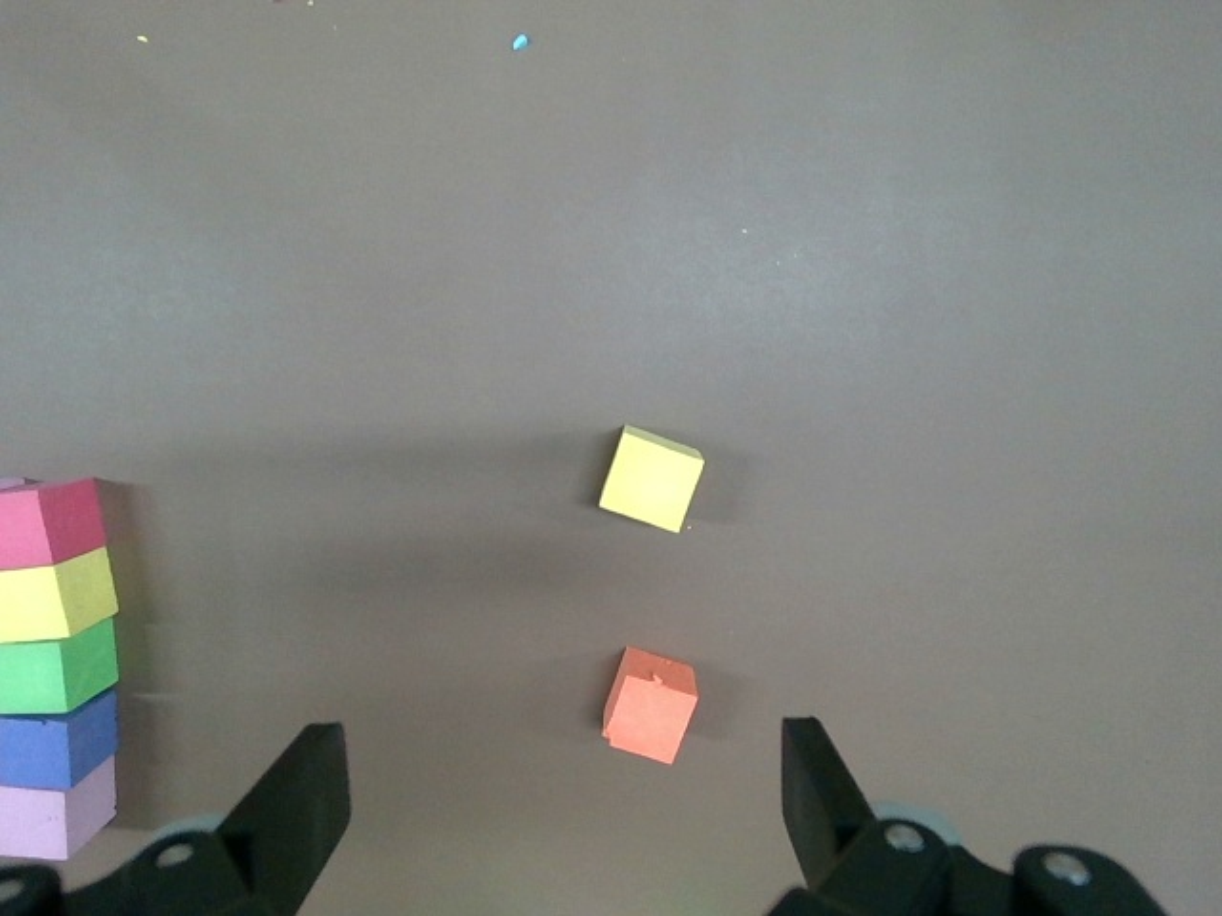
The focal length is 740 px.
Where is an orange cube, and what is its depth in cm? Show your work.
Pixel: (652, 705)
Endpoints: (634, 752), (666, 658)
Size in pixels = √((666 − 634)² + (752 − 658)²) = 99 px
True size ≈ 7.7 cm
Depth = focal length × true size / size in pixels = 740 × 7.7 / 99 = 57.6 cm
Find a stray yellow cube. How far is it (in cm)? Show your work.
Pixel: (655, 472)
Endpoints: (611, 465), (692, 492)
Size in pixels = √((692 − 611)² + (492 − 465)²) = 85 px
True size ≈ 6.3 cm
Depth = focal length × true size / size in pixels = 740 × 6.3 / 85 = 54.8 cm
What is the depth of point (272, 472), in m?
0.612
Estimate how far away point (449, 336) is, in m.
0.589
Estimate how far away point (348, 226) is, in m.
0.577
